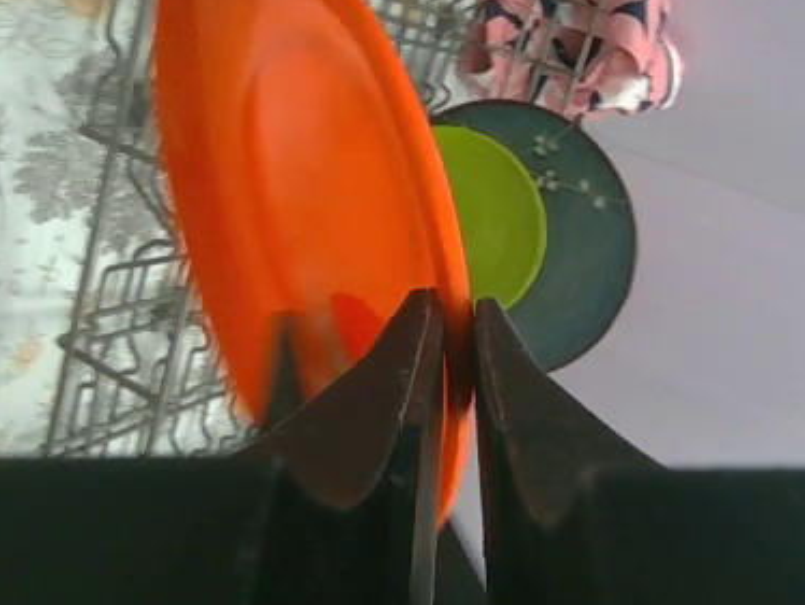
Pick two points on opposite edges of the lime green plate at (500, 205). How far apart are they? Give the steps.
Actual size: about 12.4 cm
Opposite edges: (480, 133), (520, 299)
Apparent size = sqrt((520 - 480)^2 + (299 - 133)^2) = 171 px
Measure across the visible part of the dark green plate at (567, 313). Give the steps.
Actual size: about 18.4 cm
Opposite edges: (508, 102), (601, 337)
Apparent size = sqrt((601 - 508)^2 + (337 - 102)^2) = 253 px
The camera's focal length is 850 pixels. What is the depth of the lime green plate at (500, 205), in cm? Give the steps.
Depth = focal length * actual size / apparent size = 850 * 12.4 / 171 = 61.6 cm
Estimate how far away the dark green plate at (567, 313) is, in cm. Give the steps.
Depth = focal length * actual size / apparent size = 850 * 18.4 / 253 = 61.8 cm
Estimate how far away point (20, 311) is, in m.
0.403
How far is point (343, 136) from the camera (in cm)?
16.8
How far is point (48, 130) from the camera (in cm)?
38.1
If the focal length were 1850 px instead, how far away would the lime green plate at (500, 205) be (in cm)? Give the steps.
Depth = focal length * actual size / apparent size = 1850 * 12.4 / 171 = 134.2 cm
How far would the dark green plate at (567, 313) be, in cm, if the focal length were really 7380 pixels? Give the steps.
Depth = focal length * actual size / apparent size = 7380 * 18.4 / 253 = 536.7 cm
